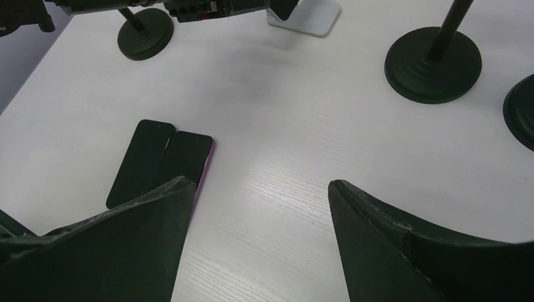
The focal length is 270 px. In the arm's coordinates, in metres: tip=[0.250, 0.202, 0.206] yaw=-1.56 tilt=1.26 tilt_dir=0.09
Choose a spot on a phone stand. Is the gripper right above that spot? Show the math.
Phone stand: pixel (312, 19)
Spot straight below the gripper: (303, 223)
Error right in the picture ≈ 0.031 m
Error up in the picture ≈ 0.312 m
Picture right, in the arm's axes = (cos(yaw), sin(yaw)) = (cos(-1.56), sin(-1.56)) = (0.011, -1.000)
Picture up, in the arm's axes = (-sin(yaw), cos(yaw)) = (1.000, 0.011)
Move = error right × picture right + error up × picture up = 0.031 × (0.011, -1.000) + 0.312 × (1.000, 0.011) = (0.312, -0.028) m
Goal = tip + move = (0.250, 0.202) + (0.312, -0.028) = (0.562, 0.174) m
Length of the move = √(0.312² + (-0.028)²) = 0.313 m
Lined up (within 0.02 m)? 0.313 ≥ 0.02, so no
